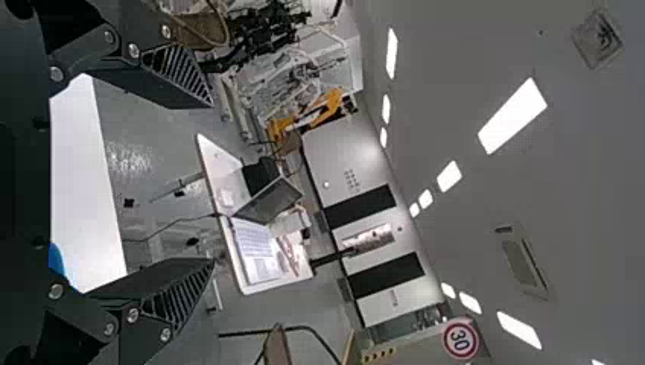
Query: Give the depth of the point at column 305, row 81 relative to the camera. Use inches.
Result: Roughly 171.1 in from the viewpoint.
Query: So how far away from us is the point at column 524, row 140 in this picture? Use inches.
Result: It's about 116.2 in away.
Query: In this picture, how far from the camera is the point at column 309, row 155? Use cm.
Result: Around 866.9 cm.
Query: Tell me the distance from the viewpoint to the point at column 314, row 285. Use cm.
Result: It's roughly 573.7 cm from the lens.
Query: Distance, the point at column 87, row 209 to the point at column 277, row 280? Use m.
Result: ~1.014 m
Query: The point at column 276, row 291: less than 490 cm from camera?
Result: Yep
